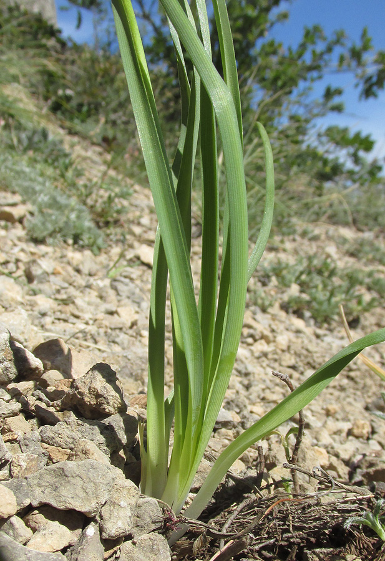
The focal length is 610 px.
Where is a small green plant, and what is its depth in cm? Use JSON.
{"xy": [321, 287], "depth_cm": 69.8}
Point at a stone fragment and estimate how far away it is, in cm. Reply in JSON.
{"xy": [73, 485], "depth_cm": 27.3}
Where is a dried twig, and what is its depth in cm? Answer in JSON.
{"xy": [299, 434], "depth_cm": 31.3}
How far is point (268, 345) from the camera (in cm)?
56.1
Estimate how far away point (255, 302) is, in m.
0.63
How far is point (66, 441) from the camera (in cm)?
29.9
